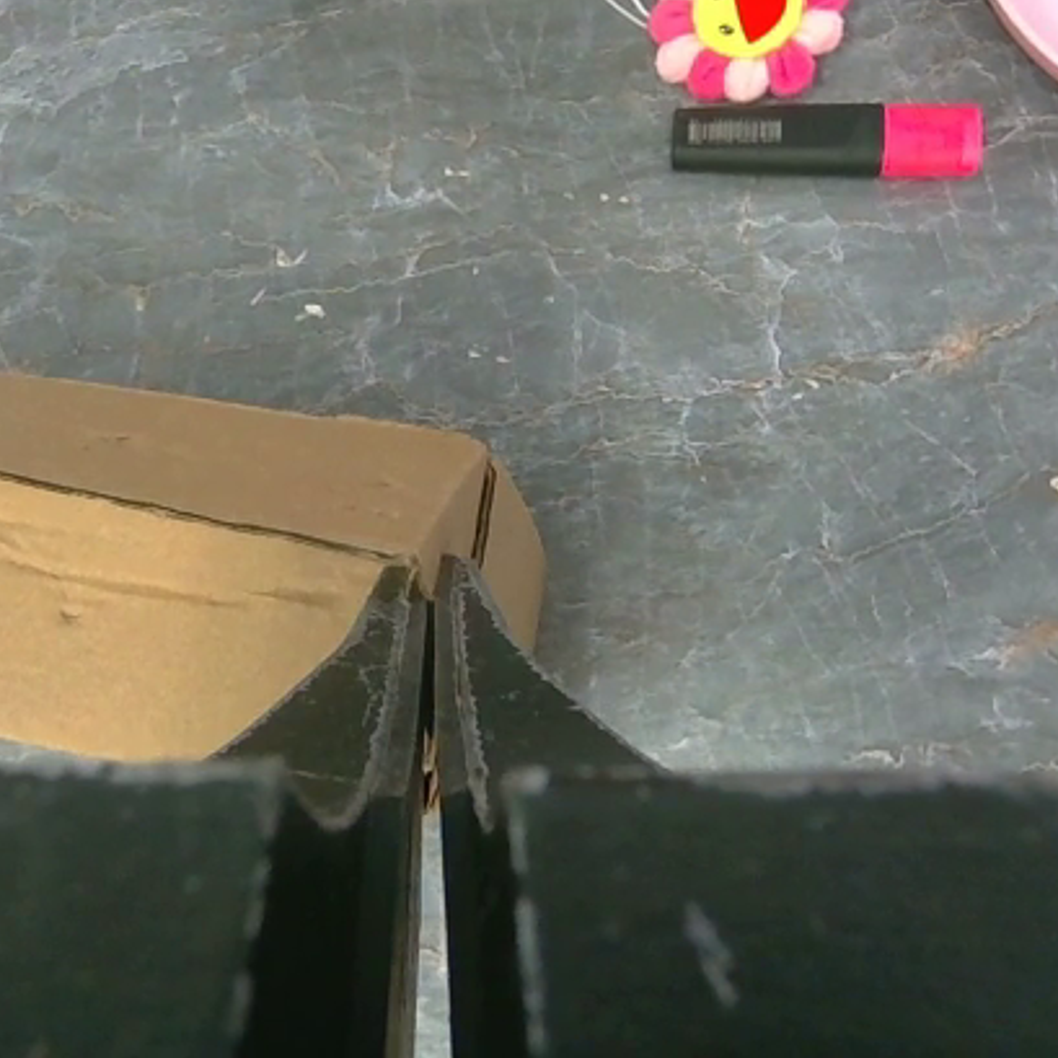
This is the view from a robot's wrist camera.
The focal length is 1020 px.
Q1. Tapping the flower charm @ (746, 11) on its left edge sends it which way, toward the centre or away from the centre of the image? Return JSON.
A1. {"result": "away from the centre"}

Q2. Rotate the picture 90 degrees anticlockwise: which edge, top or bottom, is the flower charm now closer to? Return JSON.
A2. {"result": "top"}

